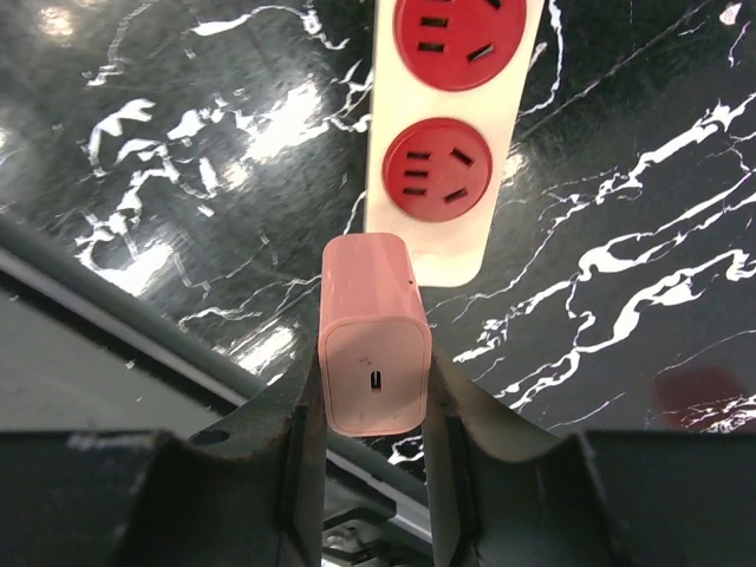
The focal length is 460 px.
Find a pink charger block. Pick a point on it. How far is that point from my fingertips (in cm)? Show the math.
Where the fingertips would meet: pixel (377, 349), depth ≈ 14.9 cm
Pink charger block: pixel (376, 341), depth ≈ 11.3 cm
Forward = object depth - fingertip depth = 11.3 - 14.9 = -3.6 cm
Right of the fingertips ≈ 0.0 cm
Down from the fingertips ≈ -0.6 cm
Straight-line distance = √(forward² + right² + down²) = √((-3.6)² + 0.0² + (-0.6)²) = 3.6 cm
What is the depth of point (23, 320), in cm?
22.8
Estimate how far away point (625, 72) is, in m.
0.165
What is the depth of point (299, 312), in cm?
23.1
